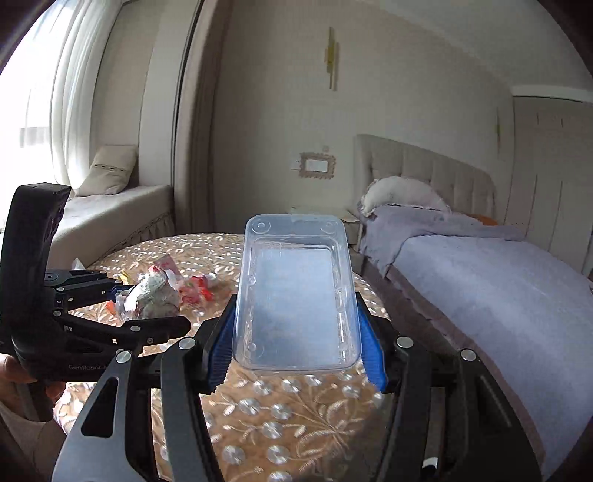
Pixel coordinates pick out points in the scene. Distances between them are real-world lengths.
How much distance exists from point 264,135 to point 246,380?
63.64 inches

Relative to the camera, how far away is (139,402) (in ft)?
0.154

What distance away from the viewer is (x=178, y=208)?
1.151m

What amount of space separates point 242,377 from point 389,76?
7.238 ft

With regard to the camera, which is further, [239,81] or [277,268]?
[239,81]

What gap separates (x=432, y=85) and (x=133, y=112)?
2511mm

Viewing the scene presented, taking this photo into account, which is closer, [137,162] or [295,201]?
[137,162]

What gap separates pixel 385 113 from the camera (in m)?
1.577

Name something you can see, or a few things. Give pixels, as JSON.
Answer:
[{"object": "clear plastic tray", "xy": [296, 300]}]

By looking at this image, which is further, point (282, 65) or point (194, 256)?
point (282, 65)

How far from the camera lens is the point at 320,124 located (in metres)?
1.564

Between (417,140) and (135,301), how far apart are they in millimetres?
2198

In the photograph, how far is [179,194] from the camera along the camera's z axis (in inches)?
44.14

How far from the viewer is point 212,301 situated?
16.36 inches

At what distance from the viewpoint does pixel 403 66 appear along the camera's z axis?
4.673 ft

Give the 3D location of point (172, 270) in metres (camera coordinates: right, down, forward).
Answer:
(-0.273, 0.059, 0.448)

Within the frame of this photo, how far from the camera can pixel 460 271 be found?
727 millimetres

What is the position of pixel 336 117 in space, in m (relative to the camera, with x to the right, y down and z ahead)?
(0.312, -0.979, 1.556)
